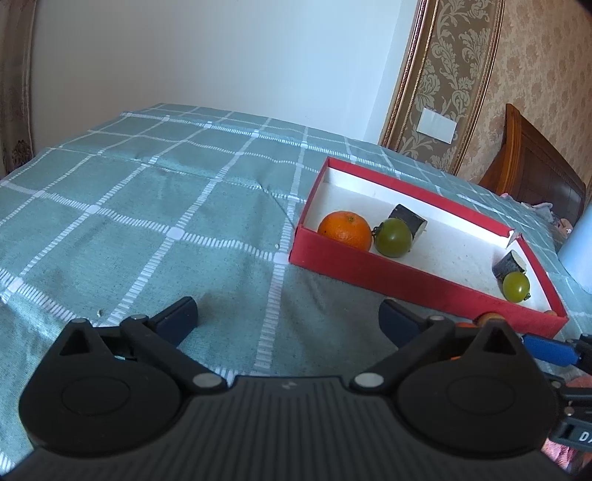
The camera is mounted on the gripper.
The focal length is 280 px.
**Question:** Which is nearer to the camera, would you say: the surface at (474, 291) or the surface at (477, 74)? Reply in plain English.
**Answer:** Measured from the camera, the closer of the surface at (474, 291) and the surface at (477, 74) is the surface at (474, 291).

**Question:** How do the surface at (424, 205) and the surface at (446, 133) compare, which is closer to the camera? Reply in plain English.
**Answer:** Out of the surface at (424, 205) and the surface at (446, 133), closest to the camera is the surface at (424, 205).

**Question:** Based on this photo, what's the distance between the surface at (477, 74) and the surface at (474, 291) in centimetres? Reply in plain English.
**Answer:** Taking depth into account, the surface at (477, 74) and the surface at (474, 291) are 98.6 cm apart.

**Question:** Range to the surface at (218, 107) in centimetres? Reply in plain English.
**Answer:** In this image, the depth of the surface at (218, 107) is roughly 75.4 cm.

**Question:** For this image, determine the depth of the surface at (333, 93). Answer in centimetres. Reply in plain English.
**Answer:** The distance from the camera to the surface at (333, 93) is 77.9 cm.

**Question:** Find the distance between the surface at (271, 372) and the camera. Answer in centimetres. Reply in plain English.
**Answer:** Along the camera's viewing axis, the surface at (271, 372) is 13.1 cm out.

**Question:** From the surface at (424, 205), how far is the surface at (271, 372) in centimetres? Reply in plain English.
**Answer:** The surface at (424, 205) and the surface at (271, 372) sit about 29.7 cm from each other.

